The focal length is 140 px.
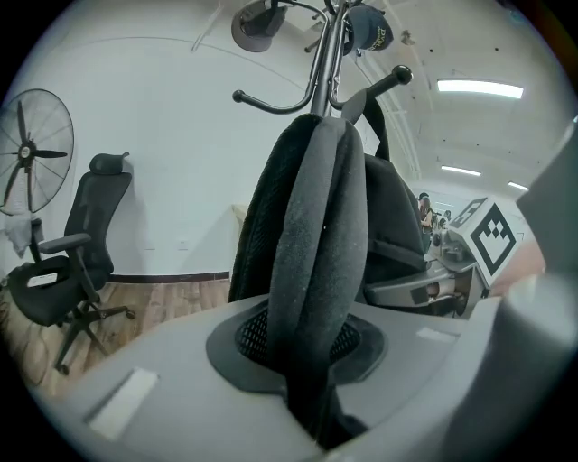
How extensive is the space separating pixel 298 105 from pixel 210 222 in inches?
43.39

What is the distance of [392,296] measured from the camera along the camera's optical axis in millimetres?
123

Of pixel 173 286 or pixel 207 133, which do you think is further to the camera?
pixel 173 286

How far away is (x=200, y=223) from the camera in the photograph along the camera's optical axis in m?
0.985

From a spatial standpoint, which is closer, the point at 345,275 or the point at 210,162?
the point at 345,275

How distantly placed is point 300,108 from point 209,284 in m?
1.385

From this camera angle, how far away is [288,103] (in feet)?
3.474

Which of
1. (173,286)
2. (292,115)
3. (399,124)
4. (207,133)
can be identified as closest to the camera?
(207,133)

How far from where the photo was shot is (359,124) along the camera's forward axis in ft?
5.684

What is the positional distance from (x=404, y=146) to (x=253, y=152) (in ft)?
11.503

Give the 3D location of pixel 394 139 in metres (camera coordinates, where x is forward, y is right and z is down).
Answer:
(2.317, 2.346, -2.024)

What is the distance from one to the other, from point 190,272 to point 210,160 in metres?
0.983

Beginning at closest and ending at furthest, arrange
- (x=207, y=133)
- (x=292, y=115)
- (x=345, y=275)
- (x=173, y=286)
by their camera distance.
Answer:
(x=345, y=275)
(x=207, y=133)
(x=173, y=286)
(x=292, y=115)

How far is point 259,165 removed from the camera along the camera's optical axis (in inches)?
43.98

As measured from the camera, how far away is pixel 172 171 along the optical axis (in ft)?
2.475

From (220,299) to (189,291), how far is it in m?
0.291

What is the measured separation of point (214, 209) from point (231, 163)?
1.306ft

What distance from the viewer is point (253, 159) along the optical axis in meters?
1.069

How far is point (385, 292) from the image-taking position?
12.8cm

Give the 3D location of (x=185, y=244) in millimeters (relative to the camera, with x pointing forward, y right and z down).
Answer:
(958, -868, 138)

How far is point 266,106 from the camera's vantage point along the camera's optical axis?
6.42 inches

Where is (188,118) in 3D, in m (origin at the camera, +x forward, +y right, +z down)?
(0.685, -0.744, -0.800)

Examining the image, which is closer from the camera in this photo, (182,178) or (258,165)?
(182,178)
